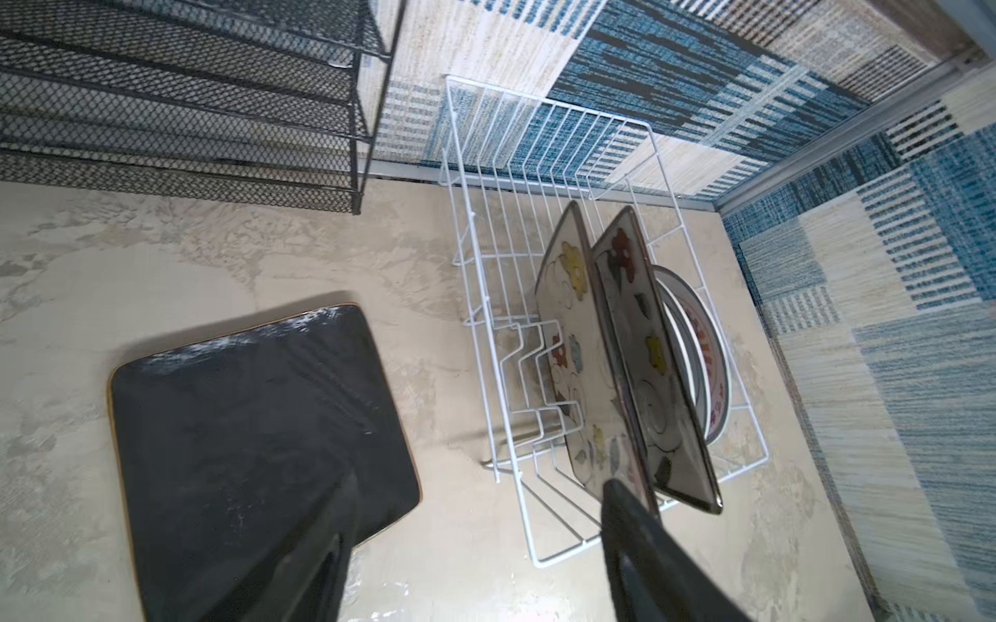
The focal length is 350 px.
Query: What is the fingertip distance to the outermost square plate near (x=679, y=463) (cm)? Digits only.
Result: 22.6
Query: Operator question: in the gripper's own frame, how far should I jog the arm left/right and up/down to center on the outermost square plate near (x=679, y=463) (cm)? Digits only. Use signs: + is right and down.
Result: 14.6, 12.7
